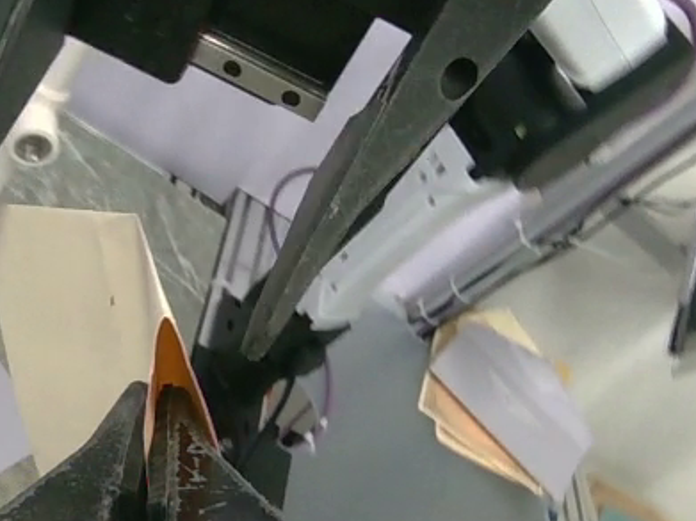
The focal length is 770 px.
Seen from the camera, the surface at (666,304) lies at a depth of 126.3 cm.
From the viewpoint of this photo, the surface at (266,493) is 69.6 cm away.
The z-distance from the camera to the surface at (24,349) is 19.4 cm.
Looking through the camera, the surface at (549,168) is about 52.6 cm away.
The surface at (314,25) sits 22.6 cm from the camera.
